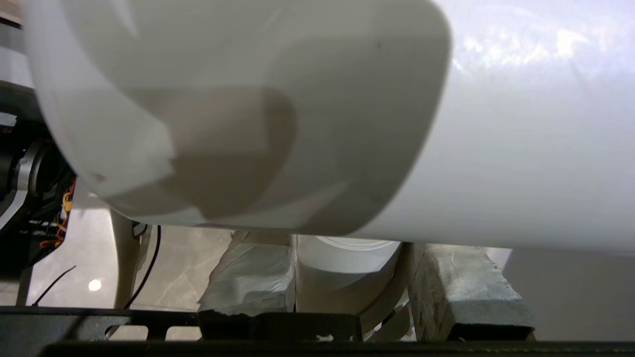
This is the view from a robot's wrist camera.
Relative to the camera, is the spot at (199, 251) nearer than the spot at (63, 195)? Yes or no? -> No
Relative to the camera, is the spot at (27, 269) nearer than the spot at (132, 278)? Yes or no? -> Yes
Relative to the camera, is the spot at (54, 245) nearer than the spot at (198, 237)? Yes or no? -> Yes
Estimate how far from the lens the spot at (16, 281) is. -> Approx. 0.612 m
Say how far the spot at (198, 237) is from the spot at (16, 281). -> Approx. 0.406 m
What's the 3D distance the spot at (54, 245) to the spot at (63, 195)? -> Approx. 0.098 m
